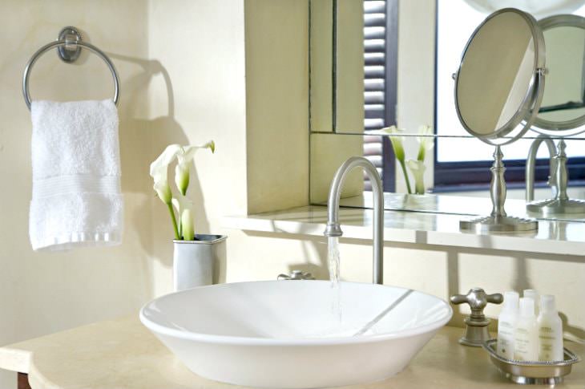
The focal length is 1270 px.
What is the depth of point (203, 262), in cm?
211.6
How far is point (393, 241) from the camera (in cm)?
208.0
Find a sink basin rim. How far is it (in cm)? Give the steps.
Pixel: (293, 340)
Endpoints: (149, 328), (449, 318)
Size in pixels = √((449 − 149)² + (328 − 318)²) = 300 px
Real size ≈ 40.3 cm
Depth = focal length × real size / size in pixels = 1270 × 40.3 / 300 = 170.6 cm
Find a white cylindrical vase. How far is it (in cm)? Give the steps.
Pixel: (197, 261)
Endpoints: (174, 286), (220, 235)
Size in pixels = √((220 − 174)² + (286 − 235)²) = 69 px
Real size ≈ 11.6 cm
Depth = focal length × real size / size in pixels = 1270 × 11.6 / 69 = 213.5 cm
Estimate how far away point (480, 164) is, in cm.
219.7
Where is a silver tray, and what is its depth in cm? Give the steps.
Pixel: (532, 367)
Endpoints: (491, 361), (570, 372)
Size in pixels = √((570 − 491)² + (372 − 361)²) = 80 px
Real size ≈ 11.0 cm
Depth = focal length × real size / size in pixels = 1270 × 11.0 / 80 = 174.6 cm
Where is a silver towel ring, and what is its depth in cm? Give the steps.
Pixel: (69, 59)
Endpoints: (26, 62), (108, 58)
Size in pixels = √((108 − 26)² + (62 − 58)²) = 82 px
Real size ≈ 14.3 cm
Depth = focal length × real size / size in pixels = 1270 × 14.3 / 82 = 221.5 cm
